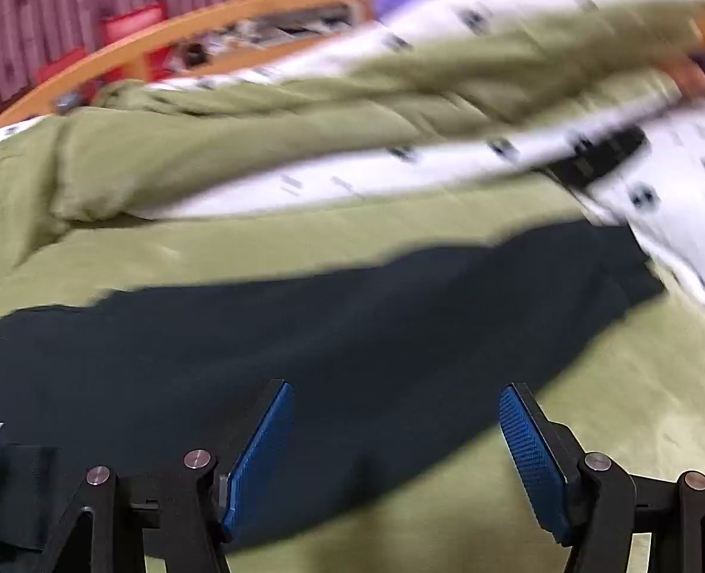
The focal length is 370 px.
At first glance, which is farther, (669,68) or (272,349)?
(669,68)

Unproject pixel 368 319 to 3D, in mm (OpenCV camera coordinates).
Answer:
(10, 21, 234)

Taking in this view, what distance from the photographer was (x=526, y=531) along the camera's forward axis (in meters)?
0.139

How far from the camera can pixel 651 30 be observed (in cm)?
24.6

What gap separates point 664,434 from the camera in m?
0.151

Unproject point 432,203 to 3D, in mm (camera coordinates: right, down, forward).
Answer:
(80, -84, 358)

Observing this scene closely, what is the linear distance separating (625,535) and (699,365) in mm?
246

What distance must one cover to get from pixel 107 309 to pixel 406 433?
0.277 meters

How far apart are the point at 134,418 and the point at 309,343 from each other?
135mm

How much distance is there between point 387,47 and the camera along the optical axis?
39.0cm

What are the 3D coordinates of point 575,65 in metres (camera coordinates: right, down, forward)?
(0.253, -0.267, 0.314)

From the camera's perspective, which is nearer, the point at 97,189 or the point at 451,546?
the point at 451,546

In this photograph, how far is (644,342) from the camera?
0.202 m

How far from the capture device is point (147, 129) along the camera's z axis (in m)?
0.398

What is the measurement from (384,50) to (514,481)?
0.461m

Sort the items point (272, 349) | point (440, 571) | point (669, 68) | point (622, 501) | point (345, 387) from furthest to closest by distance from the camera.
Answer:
1. point (669, 68)
2. point (272, 349)
3. point (345, 387)
4. point (440, 571)
5. point (622, 501)

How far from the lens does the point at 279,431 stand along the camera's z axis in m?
0.099

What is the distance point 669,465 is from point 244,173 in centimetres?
45.7

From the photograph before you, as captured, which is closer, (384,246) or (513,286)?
(513,286)

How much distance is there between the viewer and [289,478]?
0.573 ft

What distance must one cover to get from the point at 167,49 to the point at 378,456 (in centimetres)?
201.6

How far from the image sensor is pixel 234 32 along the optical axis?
1.372 m

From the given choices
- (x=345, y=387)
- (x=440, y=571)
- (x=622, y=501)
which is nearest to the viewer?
(x=622, y=501)
